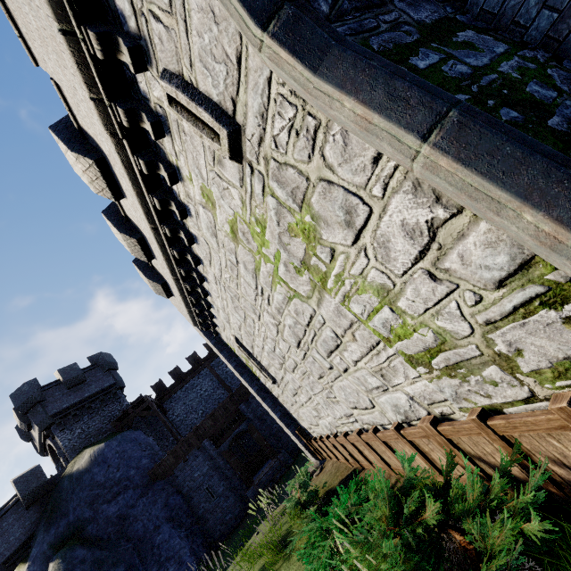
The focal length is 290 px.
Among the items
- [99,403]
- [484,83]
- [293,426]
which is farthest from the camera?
[99,403]

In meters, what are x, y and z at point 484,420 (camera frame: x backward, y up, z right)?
(-3.04, -1.44, 2.13)

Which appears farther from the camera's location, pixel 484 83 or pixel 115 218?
pixel 115 218

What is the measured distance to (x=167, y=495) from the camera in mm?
16656

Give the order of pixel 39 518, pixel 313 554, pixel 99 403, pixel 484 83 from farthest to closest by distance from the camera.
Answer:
pixel 99 403 → pixel 39 518 → pixel 313 554 → pixel 484 83

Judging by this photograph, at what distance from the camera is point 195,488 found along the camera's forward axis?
1730cm

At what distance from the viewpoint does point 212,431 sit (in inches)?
743

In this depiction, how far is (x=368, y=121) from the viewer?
6.45 feet

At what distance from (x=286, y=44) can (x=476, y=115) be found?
140cm

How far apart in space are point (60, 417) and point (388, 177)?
27767 millimetres

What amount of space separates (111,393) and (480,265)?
2880 cm

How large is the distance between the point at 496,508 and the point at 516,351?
1439 millimetres

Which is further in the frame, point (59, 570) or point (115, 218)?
point (59, 570)

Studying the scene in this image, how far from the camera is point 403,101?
1816mm

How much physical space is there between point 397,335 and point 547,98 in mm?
2633

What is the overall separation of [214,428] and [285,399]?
33.7 ft

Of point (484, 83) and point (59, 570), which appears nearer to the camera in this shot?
point (484, 83)

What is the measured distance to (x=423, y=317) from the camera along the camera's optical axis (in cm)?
303

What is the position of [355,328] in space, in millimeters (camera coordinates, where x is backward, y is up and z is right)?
(-4238, -642, 1040)

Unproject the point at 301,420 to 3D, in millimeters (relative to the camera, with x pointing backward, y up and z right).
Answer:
(-11555, -5470, 632)

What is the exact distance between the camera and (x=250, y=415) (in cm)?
1944

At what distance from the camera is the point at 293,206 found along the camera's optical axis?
3518 mm

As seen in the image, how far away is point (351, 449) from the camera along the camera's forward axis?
25.7ft
